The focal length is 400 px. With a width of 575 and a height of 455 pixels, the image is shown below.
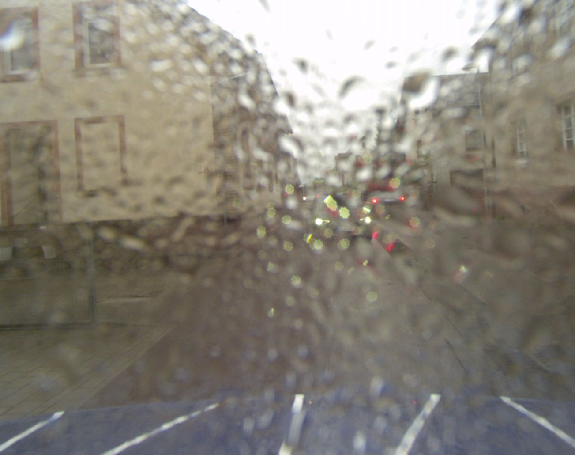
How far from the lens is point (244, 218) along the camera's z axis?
10.9 meters

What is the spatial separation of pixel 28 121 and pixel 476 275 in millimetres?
11383

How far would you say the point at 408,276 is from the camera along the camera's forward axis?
767 cm

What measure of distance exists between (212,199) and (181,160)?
1.29 meters

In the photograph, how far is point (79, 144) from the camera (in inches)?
414

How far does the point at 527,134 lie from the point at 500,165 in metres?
2.52

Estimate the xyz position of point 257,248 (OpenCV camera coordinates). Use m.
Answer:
(-0.89, 0.61, 12.51)

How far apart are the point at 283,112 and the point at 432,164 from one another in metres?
14.5

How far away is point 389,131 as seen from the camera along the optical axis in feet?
109

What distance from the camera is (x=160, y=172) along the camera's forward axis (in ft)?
34.1

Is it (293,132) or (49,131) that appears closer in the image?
(49,131)

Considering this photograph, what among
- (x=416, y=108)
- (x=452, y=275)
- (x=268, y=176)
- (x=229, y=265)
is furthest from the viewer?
(x=416, y=108)

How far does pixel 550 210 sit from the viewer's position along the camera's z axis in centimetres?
1149

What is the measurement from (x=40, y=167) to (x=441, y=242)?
11.9 m

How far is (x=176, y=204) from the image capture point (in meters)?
10.4

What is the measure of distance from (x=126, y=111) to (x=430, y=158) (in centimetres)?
2071

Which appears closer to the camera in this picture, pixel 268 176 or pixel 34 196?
pixel 34 196

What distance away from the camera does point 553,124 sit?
11.0 meters

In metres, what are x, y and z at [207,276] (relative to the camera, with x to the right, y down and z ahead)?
(-1.68, 1.01, 8.61)

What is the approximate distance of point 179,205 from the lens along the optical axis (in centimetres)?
1043

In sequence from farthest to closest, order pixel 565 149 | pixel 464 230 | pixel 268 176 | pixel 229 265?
pixel 268 176 → pixel 464 230 → pixel 565 149 → pixel 229 265

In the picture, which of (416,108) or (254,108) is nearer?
(254,108)

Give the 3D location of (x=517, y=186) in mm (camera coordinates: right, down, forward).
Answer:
(7996, -1442, 13598)
